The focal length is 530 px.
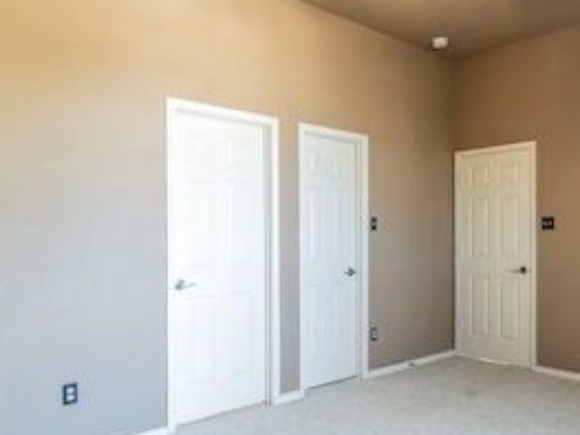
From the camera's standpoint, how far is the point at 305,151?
411 cm

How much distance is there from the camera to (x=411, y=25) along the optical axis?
437cm

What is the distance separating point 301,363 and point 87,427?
151 cm

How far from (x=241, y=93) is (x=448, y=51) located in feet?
7.53

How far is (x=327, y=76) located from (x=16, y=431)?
311cm

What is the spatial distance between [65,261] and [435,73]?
366 centimetres

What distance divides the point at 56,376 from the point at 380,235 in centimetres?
266

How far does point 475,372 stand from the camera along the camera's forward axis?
4361 mm

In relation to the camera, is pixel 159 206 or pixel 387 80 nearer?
pixel 159 206

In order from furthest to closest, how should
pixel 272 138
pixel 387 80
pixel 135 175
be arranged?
1. pixel 387 80
2. pixel 272 138
3. pixel 135 175

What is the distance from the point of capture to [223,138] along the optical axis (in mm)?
3737

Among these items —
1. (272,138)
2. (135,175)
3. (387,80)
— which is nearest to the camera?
(135,175)

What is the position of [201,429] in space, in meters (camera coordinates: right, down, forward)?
(-0.52, 1.34, 3.34)

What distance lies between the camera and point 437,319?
4.89 meters

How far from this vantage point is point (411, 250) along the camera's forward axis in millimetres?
4722

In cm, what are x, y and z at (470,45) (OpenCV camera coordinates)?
(168, -156, 470)

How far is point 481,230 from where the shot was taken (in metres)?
4.83

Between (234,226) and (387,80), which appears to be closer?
(234,226)

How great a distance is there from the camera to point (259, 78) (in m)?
3.84

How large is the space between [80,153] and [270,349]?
1807mm

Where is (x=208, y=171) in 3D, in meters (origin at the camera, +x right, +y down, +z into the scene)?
(-0.51, -0.30, 3.65)

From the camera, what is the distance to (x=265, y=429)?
3.29 m
